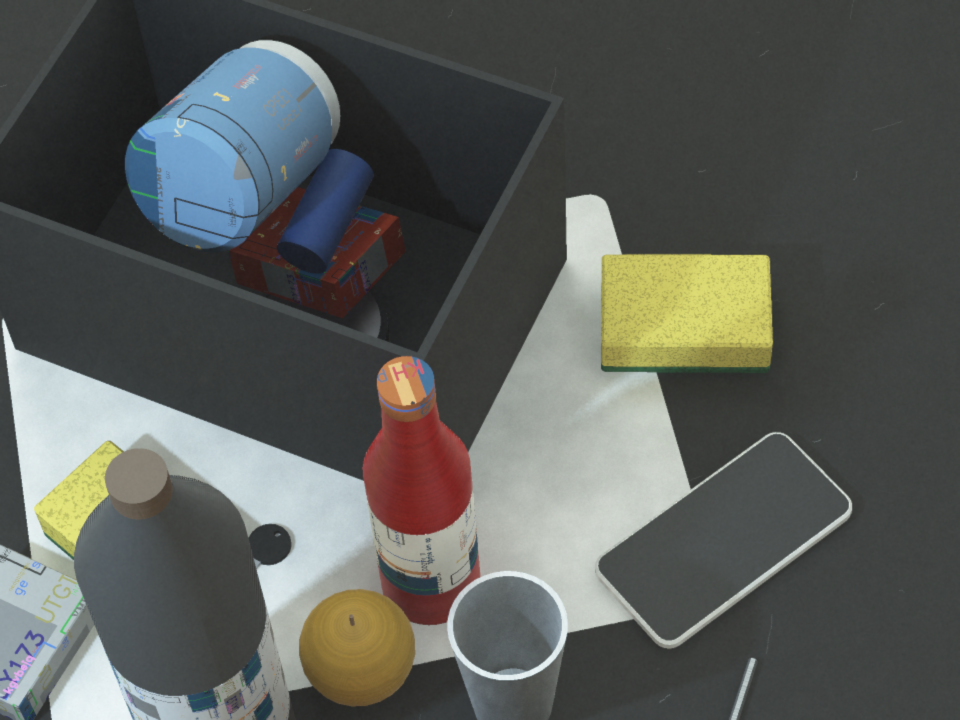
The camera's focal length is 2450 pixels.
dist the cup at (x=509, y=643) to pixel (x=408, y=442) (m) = 0.17
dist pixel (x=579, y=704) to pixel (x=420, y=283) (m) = 0.31
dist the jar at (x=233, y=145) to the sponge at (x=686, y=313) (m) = 0.31
